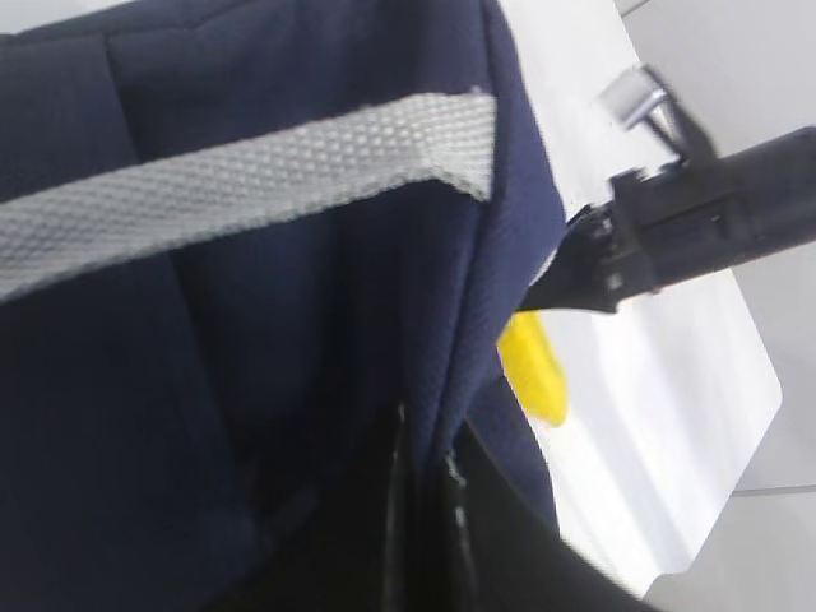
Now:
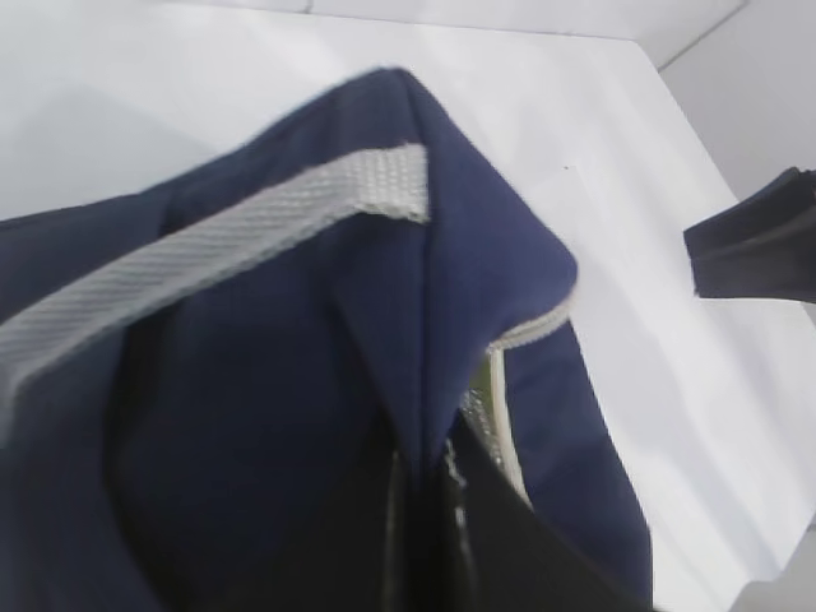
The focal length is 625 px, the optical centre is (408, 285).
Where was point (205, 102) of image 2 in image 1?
out of view
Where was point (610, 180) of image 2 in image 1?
[559, 130]
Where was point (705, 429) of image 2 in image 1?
[630, 410]
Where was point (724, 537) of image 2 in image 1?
[638, 528]
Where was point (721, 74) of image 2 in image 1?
[683, 27]
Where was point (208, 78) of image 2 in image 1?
out of view
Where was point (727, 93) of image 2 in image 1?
[687, 49]
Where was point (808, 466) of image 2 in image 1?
[726, 449]
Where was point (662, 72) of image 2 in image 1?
[623, 17]
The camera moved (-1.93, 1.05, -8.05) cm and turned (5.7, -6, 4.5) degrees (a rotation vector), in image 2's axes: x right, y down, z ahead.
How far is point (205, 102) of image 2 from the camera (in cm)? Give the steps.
Match in image 1: out of view, so can't triangulate
Depth ≈ 41.4 cm
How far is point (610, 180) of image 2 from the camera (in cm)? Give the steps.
Match in image 1: (559, 130)
Lens distortion: small
Without the rotation = (559, 130) rotated by (-5.7, 6, -4.5) degrees = (616, 177)
Parallax in x = 616 - 610 = 6 px, too small to triangulate
Depth ≈ 72.2 cm
